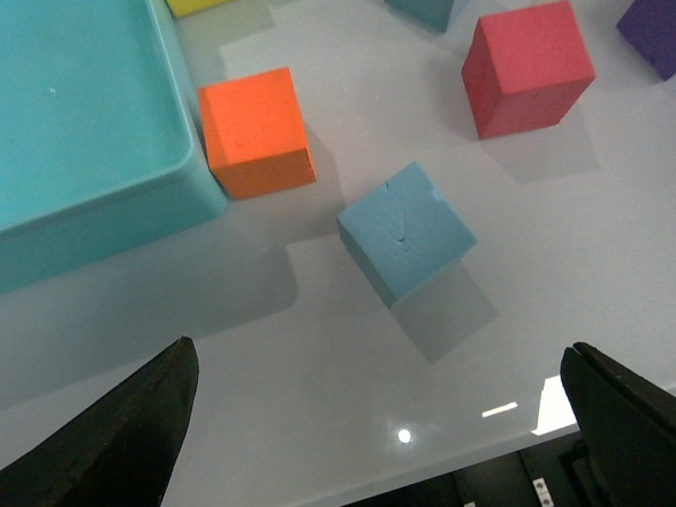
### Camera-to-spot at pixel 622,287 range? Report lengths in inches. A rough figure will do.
~12 in

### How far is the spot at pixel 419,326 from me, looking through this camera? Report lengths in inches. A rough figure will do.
~12 in

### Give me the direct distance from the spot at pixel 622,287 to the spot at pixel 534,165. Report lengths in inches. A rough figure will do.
~4 in

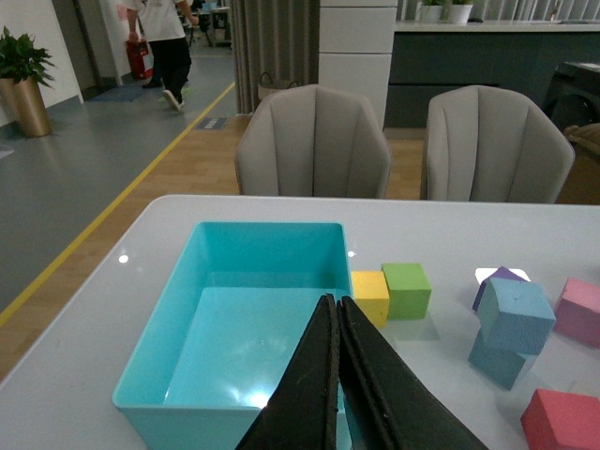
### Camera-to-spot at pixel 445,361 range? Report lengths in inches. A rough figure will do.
~20 in

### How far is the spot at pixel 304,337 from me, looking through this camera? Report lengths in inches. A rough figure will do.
~3 in

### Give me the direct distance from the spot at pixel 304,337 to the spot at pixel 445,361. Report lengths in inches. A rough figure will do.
~19 in

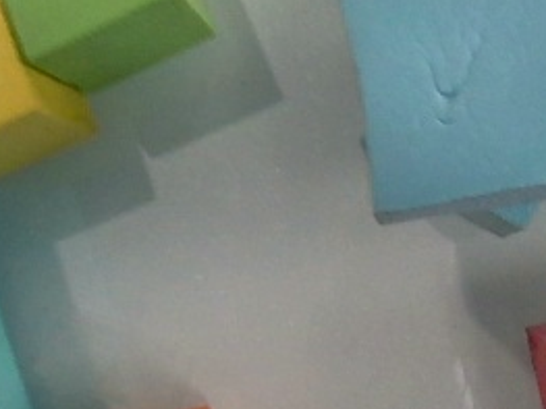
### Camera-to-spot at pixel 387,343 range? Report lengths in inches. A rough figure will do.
~13 in

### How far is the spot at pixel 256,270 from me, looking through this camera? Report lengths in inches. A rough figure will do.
~13 in

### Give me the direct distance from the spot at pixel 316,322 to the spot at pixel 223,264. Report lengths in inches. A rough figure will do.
~2 in

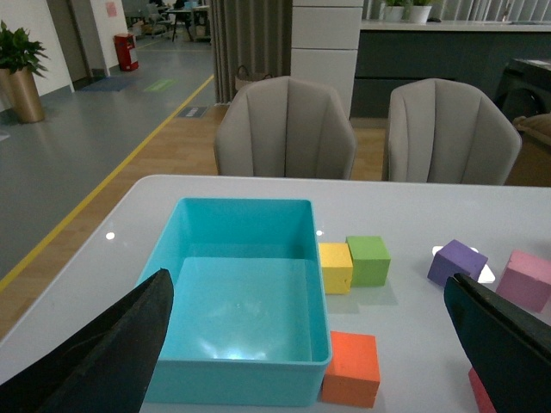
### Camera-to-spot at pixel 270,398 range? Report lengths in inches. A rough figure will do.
~16 in

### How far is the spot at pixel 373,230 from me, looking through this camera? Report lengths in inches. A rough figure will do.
~29 in

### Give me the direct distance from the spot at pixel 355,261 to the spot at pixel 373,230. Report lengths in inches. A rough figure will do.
~8 in

